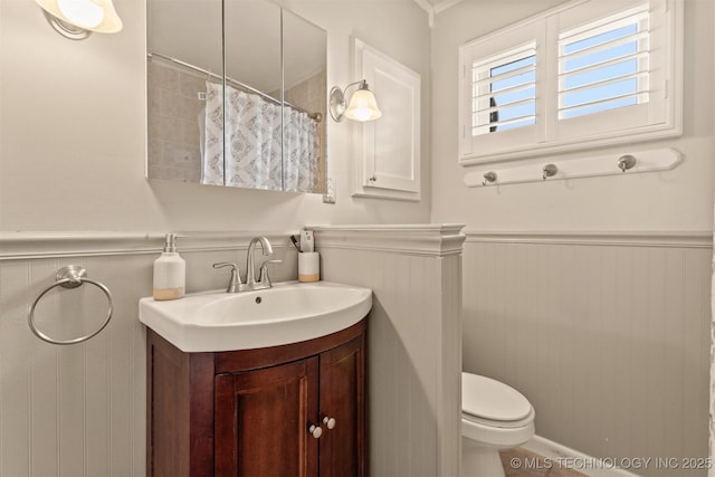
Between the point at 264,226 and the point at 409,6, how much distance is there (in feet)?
5.41

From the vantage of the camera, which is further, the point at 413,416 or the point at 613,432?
the point at 613,432

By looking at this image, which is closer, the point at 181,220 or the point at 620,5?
the point at 181,220

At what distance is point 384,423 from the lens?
1173mm

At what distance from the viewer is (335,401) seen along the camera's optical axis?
3.28 feet

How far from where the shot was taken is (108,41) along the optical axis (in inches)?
38.9

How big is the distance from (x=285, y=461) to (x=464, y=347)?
1375 mm

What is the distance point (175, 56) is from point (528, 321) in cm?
191

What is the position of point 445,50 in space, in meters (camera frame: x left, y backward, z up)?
(-0.55, -2.10, 1.17)

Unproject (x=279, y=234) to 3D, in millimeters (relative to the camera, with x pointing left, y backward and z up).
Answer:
(321, -1396, 18)

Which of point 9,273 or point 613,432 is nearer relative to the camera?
point 9,273

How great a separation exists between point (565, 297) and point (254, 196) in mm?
1515

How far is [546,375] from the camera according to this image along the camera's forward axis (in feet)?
5.53

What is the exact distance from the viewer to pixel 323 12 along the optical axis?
1571 mm

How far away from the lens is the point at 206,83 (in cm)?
117

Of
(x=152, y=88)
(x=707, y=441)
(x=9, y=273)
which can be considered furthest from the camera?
(x=707, y=441)

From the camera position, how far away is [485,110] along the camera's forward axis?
1847mm

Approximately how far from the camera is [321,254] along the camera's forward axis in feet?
4.71

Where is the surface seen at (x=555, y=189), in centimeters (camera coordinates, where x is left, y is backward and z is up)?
(-97, -165, 24)

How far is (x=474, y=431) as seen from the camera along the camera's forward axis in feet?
4.12

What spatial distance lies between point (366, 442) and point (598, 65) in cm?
185

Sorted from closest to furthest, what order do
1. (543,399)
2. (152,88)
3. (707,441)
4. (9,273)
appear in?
(9,273) < (152,88) < (707,441) < (543,399)

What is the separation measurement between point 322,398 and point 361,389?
0.72 ft
